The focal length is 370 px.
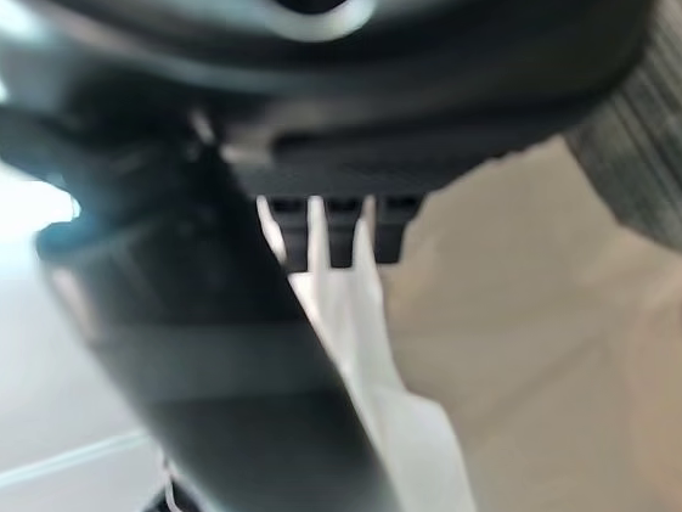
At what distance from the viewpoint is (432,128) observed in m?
0.061

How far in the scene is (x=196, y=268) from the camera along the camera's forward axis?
0.061 m

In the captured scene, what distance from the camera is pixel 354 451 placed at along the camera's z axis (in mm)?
81

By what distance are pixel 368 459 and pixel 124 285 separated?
0.214ft

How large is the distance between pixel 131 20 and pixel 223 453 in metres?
0.069

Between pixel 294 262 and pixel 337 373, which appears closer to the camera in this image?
pixel 337 373

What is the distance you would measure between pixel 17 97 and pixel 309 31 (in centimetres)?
4.2

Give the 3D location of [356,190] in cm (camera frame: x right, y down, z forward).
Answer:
(0.4, -1.5, 8.7)

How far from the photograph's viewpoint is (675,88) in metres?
0.482

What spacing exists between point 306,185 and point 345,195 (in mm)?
11

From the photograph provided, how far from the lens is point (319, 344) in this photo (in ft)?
0.253

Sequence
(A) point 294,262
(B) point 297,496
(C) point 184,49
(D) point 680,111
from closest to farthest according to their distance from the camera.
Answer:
(C) point 184,49, (B) point 297,496, (A) point 294,262, (D) point 680,111

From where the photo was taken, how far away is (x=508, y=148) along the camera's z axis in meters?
0.068

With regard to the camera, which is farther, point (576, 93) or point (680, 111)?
point (680, 111)

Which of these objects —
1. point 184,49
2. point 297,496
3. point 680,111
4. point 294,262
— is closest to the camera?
point 184,49

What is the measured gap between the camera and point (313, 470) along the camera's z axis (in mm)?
74

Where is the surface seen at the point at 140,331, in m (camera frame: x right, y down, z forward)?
(-0.033, 0.013, 0.060)

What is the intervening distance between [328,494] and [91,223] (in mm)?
69

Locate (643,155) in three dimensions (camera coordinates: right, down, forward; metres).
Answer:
(0.425, -0.141, 0.520)

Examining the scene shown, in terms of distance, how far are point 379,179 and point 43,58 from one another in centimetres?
5.7

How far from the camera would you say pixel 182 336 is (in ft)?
0.202

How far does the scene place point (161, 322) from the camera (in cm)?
6.1
